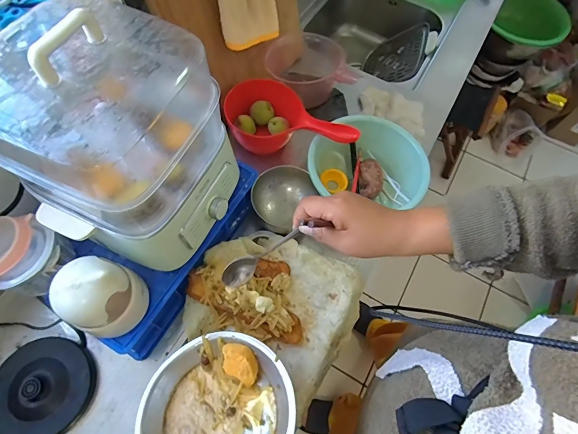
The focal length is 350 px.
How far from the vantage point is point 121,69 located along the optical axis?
0.351 metres

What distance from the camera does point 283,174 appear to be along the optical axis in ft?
2.198

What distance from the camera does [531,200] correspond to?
336 millimetres

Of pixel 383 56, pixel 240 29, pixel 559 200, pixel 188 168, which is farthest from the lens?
pixel 383 56

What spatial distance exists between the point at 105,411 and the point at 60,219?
12.16 inches

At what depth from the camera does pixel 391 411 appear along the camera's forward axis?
0.411m

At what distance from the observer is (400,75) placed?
1.018m

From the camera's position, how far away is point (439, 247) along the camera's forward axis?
37.1 centimetres

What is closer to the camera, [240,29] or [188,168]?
[188,168]

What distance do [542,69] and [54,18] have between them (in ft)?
6.963

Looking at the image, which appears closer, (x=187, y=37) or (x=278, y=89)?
(x=187, y=37)

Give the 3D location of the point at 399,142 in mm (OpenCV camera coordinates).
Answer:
(225, -151, 704)

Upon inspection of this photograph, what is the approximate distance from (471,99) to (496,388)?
1.661 meters

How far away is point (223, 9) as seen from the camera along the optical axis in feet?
2.003

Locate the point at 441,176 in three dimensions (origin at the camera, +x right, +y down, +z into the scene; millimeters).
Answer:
(760, -200, 1727)

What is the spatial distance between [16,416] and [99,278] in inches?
11.59

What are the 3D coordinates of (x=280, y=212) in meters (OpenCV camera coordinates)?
(-0.017, -0.010, 0.682)

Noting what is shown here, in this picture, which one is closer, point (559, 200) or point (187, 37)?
point (559, 200)

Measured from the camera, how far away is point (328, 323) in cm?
56.3

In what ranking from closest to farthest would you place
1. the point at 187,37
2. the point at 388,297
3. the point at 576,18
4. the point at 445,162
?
the point at 187,37
the point at 388,297
the point at 445,162
the point at 576,18

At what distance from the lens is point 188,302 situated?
0.570 m

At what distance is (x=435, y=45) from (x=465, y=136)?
0.888 m

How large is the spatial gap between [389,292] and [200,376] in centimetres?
111.4
